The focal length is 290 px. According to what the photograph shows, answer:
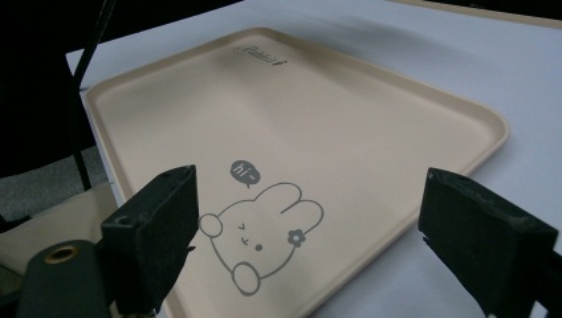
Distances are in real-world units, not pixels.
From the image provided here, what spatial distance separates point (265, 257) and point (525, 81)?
11.52 inches

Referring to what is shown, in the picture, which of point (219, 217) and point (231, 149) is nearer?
point (219, 217)

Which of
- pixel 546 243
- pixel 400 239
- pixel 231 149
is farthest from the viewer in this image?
pixel 231 149

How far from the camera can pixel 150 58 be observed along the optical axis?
0.440 metres

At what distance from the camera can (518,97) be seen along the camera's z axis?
256 millimetres

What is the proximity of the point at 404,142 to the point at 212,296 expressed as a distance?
178 mm

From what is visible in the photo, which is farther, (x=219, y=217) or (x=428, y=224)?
(x=219, y=217)

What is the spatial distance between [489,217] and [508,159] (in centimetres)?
18.0

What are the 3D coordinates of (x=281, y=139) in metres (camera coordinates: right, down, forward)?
(0.001, -0.016, 0.250)

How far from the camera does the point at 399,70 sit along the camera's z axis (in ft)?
1.043

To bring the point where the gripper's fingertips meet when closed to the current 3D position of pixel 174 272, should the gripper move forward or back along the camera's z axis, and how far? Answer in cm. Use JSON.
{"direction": "back", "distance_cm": 3.2}

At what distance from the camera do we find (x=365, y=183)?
20.4 cm

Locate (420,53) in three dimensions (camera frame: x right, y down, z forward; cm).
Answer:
(16.5, -12.4, 33.8)

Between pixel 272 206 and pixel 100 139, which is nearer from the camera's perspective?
pixel 272 206

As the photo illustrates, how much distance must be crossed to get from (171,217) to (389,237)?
5.08 inches

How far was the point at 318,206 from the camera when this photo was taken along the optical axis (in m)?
0.195

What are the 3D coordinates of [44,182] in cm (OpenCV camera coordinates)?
(-86.4, 8.6, 104.6)

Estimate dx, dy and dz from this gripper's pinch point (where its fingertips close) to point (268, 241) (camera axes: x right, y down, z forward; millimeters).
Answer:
(-16, 45, 67)

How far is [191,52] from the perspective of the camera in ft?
1.355

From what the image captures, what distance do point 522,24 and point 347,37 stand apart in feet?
0.682

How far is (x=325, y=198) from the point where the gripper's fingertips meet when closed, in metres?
0.091

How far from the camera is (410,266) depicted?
16.1 centimetres

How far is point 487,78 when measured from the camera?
28.2cm

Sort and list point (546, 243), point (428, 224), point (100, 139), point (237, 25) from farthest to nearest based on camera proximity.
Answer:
point (237, 25) > point (100, 139) > point (428, 224) > point (546, 243)

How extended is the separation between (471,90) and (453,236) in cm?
24.7

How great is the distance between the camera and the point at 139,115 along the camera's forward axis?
312 mm

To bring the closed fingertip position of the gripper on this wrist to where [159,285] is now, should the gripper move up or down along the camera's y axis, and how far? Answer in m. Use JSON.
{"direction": "down", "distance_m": 0.025}
